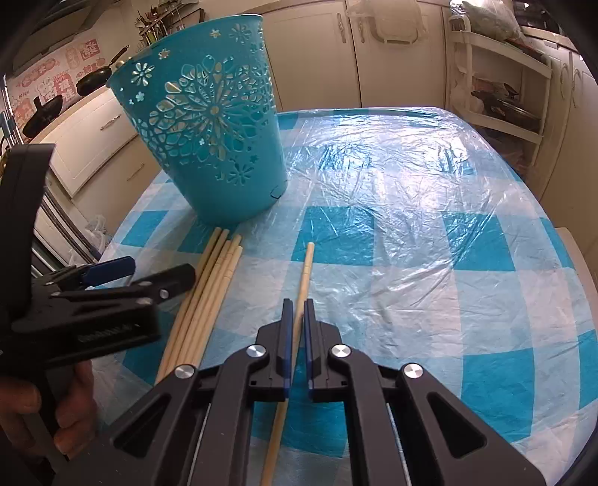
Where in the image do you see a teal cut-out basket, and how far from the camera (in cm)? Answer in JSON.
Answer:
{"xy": [209, 138], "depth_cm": 12.8}

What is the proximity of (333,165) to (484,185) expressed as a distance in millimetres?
155

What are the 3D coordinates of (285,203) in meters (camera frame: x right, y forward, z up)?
(-0.011, 0.196, 0.040)

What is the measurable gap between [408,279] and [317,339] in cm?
7.4

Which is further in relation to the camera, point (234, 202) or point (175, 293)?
point (234, 202)

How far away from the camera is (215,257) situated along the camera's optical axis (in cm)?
16.9

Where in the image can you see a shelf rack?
[501, 94]

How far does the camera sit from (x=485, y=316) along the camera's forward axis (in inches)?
3.80

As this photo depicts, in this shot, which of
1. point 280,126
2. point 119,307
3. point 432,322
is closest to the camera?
point 119,307

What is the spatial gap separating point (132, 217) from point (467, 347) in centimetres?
36.7

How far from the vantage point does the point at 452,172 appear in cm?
17.8

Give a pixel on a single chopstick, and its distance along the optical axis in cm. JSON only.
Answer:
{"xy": [304, 277], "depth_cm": 14.3}

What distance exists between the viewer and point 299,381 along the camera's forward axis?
4.12 inches

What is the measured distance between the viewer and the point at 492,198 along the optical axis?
0.484 feet

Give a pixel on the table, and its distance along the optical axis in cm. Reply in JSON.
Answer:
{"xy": [411, 209], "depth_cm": 16.1}

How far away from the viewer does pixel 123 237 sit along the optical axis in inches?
8.91

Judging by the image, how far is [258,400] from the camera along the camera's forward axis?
0.07m

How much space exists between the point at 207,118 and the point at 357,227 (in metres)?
0.13

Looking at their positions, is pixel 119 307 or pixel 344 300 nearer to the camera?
pixel 119 307

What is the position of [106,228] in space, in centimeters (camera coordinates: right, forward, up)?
(-83.1, 72.9, 9.6)

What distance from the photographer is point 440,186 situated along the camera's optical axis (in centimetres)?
17.1
